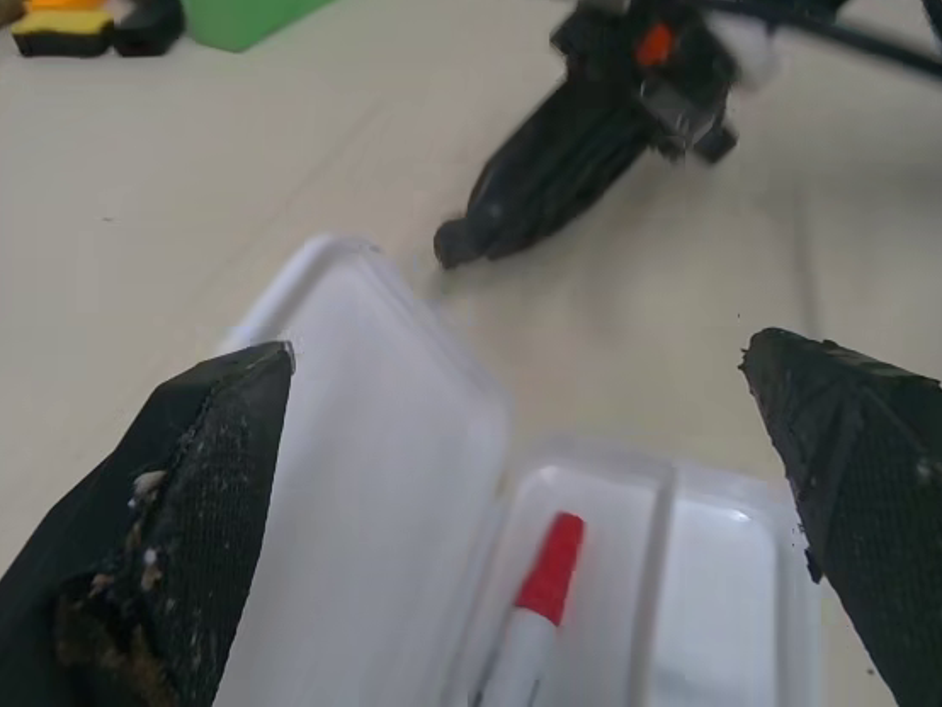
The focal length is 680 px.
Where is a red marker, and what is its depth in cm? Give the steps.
Position in the image: (548, 575)
Edges: (514, 605), (560, 623)
Size in pixels = sqrt((560 - 514)**2 + (623 - 605)**2) = 49 px
Physical size ~ 1.3 cm
Depth = focal length * physical size / size in pixels = 680 * 1.3 / 49 = 18.0 cm
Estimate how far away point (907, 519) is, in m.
0.067
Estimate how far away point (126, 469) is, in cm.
6.4
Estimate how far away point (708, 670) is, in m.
0.171
